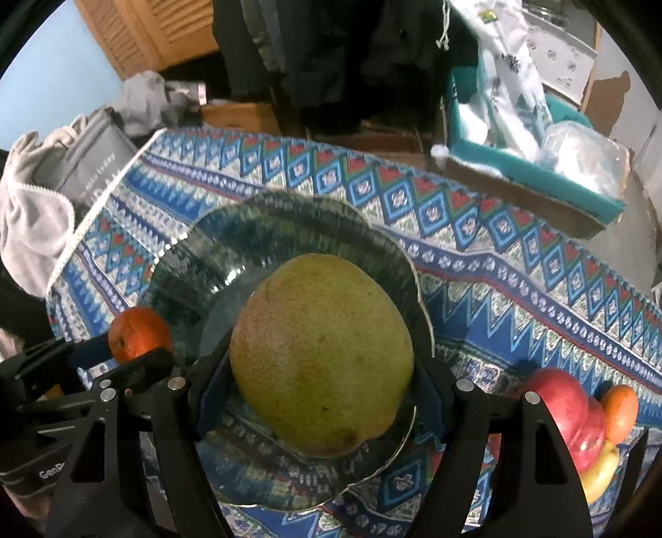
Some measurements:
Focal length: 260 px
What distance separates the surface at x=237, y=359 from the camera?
84 millimetres
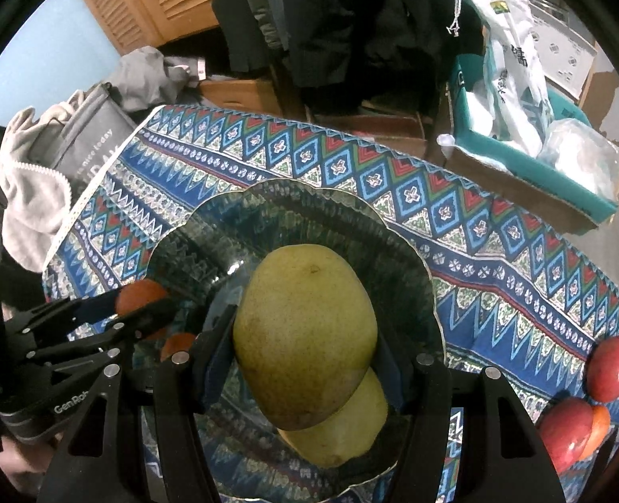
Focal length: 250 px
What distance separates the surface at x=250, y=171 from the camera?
253 millimetres
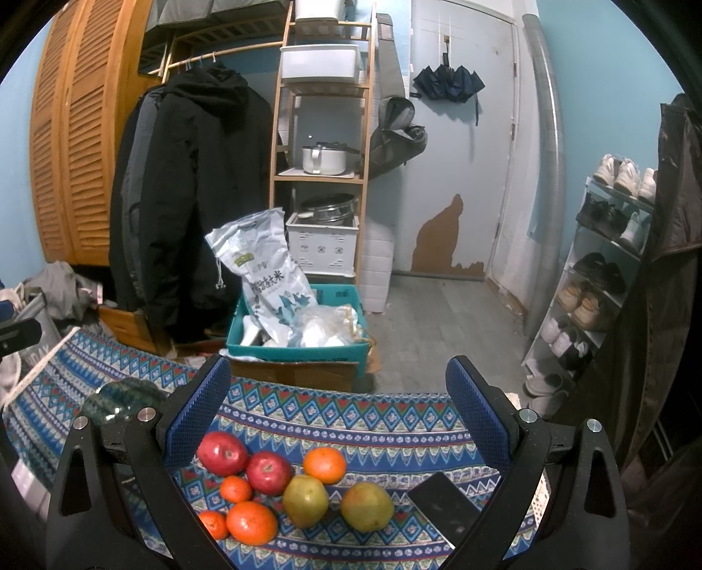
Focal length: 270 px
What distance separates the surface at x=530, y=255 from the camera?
1342 millimetres
